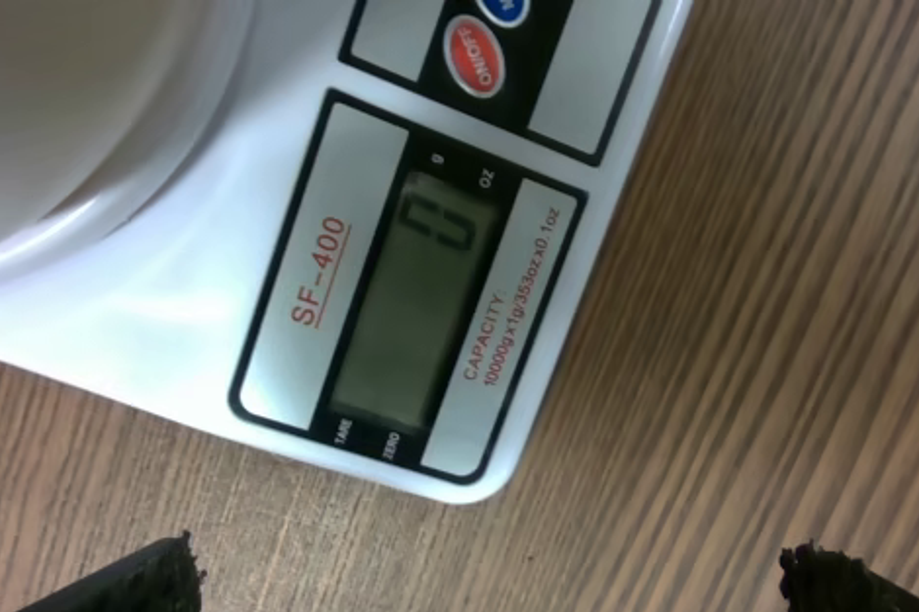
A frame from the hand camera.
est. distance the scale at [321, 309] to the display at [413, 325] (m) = 0.02
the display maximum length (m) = 0.05
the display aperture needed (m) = 0.02
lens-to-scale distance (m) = 0.13
